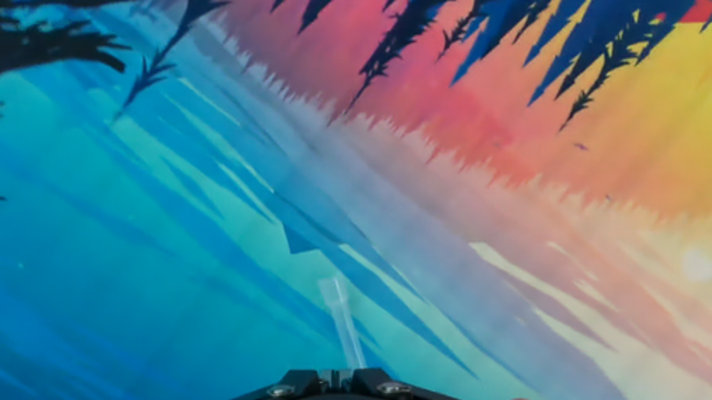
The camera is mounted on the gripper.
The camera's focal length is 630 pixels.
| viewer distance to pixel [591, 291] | 39.2 centimeters. |
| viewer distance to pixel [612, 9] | 39.2 centimeters. |
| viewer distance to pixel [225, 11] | 38.6 centimeters. |
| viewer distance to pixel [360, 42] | 38.7 centimeters. |
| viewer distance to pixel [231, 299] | 38.4 centimeters. |
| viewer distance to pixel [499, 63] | 39.0 centimeters. |
